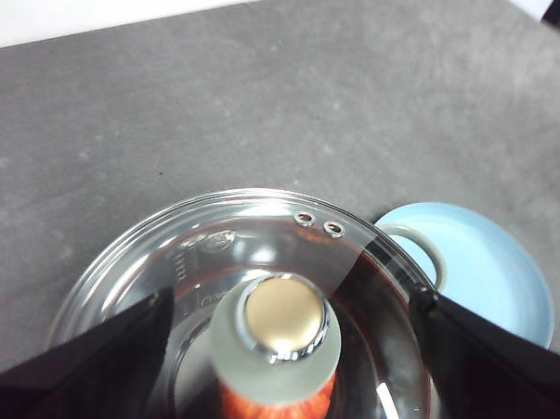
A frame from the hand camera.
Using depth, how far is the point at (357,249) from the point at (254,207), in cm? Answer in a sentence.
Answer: The direct distance between the point at (357,249) and the point at (254,207) works out to 8.2 centimetres.
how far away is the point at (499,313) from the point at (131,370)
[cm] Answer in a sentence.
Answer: The distance separating the point at (131,370) and the point at (499,313) is roughly 42.8 centimetres.
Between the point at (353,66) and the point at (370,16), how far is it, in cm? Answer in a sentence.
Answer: The distance separating the point at (370,16) and the point at (353,66) is roughly 16.0 centimetres.
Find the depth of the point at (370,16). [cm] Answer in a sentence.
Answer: The range from the camera to the point at (370,16) is 75.3 centimetres.
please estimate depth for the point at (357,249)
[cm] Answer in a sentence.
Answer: The scene depth at the point at (357,249) is 30.9 centimetres.
